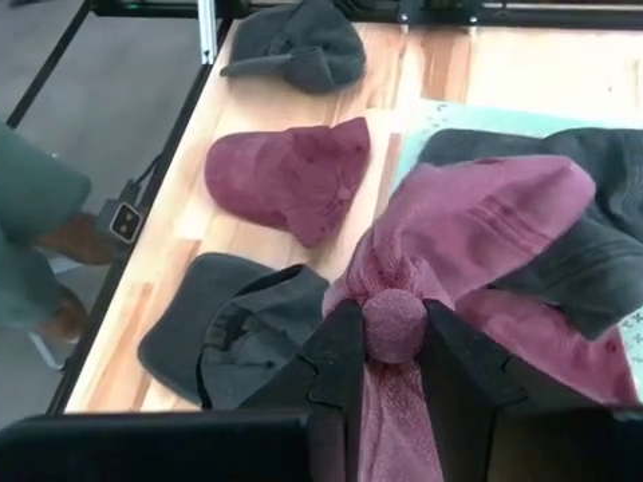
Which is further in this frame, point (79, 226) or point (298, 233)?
point (79, 226)

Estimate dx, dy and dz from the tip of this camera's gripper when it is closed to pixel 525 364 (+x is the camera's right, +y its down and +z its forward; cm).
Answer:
(1.4, 0.2, -4.0)

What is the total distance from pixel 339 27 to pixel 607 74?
403 mm

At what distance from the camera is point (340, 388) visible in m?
0.063

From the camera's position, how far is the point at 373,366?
0.329 feet

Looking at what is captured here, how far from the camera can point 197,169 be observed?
2.130 feet

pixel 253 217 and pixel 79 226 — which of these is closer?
pixel 253 217

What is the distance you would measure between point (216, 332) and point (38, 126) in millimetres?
2070

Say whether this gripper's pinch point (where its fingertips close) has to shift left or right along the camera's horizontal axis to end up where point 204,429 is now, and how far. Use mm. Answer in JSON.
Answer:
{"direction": "left", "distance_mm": 28}

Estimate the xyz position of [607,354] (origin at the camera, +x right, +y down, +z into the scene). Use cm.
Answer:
(19.4, 7.7, 27.9)

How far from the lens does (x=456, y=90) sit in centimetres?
62.1

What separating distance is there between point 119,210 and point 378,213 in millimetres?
337

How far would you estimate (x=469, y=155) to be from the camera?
1.128 ft

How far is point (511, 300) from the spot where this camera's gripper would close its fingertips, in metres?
0.216

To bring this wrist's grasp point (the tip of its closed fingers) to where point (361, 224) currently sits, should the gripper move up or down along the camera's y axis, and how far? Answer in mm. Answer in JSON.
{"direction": "up", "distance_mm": 40}

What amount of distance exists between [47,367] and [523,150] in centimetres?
171.2

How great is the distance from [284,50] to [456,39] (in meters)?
0.271

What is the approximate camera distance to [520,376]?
0.064 metres

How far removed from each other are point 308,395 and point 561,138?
33.6 cm

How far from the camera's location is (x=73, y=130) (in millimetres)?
2034

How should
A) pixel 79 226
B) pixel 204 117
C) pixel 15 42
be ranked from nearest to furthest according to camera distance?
1. pixel 204 117
2. pixel 79 226
3. pixel 15 42

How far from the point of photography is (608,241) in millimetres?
255

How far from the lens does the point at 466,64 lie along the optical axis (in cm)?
63.7

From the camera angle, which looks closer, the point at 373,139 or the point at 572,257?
the point at 572,257

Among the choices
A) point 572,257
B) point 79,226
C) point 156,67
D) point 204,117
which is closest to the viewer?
point 572,257

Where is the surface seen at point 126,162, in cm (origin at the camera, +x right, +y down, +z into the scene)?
(-81.4, -32.9, 188.5)

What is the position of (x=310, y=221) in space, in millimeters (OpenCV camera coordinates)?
(-13, -24, 536)
